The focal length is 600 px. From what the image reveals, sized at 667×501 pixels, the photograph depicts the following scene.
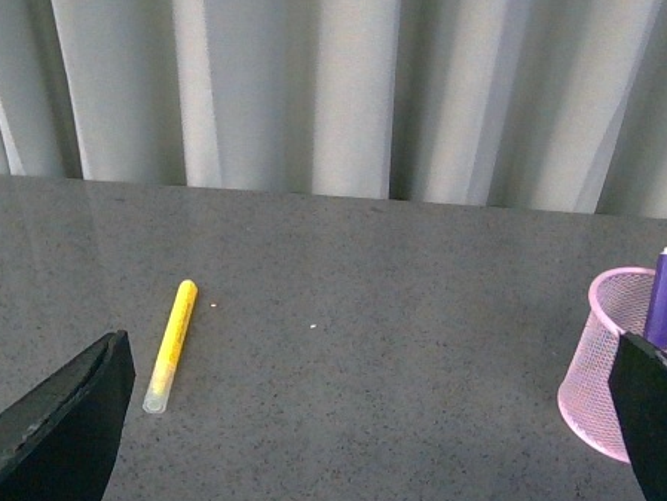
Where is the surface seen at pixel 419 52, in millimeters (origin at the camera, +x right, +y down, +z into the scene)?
(91, -209, 622)

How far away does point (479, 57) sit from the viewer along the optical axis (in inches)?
22.81

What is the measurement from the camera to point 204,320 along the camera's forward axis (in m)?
0.48

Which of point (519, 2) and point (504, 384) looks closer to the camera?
point (504, 384)

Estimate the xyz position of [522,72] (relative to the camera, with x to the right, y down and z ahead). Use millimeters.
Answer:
(200, -189, 628)

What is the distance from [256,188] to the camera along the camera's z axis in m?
0.69

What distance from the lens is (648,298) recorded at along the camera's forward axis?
0.41m

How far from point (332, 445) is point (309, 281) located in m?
0.18

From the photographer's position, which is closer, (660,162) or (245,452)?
(245,452)

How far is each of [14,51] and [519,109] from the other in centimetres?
54.5

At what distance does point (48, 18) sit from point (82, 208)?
7.99 inches

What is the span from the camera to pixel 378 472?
0.38 m

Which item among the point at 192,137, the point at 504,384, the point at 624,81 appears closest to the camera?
the point at 504,384

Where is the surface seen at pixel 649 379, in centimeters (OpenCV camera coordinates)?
(4.8, 2.0, 9.2)

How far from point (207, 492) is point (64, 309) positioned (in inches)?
8.65

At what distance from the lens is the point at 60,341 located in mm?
455

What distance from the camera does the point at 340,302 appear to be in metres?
0.52

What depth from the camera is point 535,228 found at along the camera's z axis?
65.0cm

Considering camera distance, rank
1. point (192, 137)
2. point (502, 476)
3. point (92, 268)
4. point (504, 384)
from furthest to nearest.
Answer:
point (192, 137) > point (92, 268) > point (504, 384) > point (502, 476)

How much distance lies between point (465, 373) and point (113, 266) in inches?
12.77

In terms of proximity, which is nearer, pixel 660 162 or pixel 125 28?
pixel 125 28

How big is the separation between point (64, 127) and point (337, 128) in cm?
32.7

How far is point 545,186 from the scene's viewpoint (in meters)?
0.68
